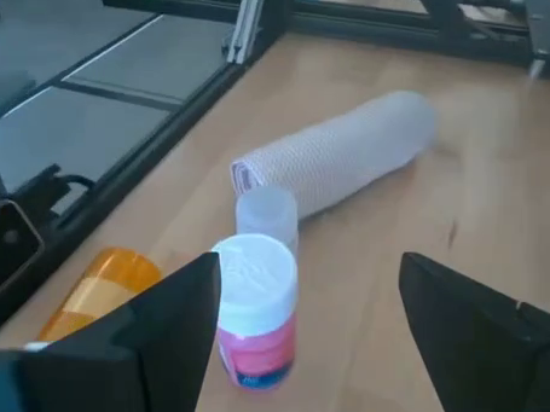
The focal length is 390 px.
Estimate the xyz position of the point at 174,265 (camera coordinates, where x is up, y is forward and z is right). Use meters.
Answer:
(-0.037, 0.245, -0.063)

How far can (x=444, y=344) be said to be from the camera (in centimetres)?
8.4

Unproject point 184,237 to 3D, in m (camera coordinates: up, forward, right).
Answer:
(-0.021, 0.261, -0.061)

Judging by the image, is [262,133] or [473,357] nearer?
[473,357]

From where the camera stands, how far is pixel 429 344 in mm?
90

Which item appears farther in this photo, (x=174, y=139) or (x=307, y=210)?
(x=174, y=139)

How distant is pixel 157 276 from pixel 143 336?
161 millimetres

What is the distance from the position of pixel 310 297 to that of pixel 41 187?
0.586 feet

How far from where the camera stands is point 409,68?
43.1 cm

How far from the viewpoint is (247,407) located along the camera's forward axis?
0.18 metres

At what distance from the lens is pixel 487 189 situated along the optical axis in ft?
0.95

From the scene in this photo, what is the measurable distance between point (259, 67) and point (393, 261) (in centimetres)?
29.0

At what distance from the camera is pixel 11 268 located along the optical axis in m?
0.22

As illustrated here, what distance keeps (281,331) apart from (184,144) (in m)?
0.23

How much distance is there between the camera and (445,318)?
0.272 ft

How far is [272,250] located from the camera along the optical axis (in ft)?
0.50

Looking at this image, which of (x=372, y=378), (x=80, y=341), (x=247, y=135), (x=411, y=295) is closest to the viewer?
(x=80, y=341)

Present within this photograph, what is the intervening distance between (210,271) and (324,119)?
0.29 metres

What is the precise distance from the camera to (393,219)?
0.27 m

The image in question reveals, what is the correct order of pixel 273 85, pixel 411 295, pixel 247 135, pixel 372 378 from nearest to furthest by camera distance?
pixel 411 295
pixel 372 378
pixel 247 135
pixel 273 85

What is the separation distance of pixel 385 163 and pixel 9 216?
0.24 metres

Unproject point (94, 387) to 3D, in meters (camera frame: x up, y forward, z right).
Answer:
(-0.021, 0.045, -0.021)
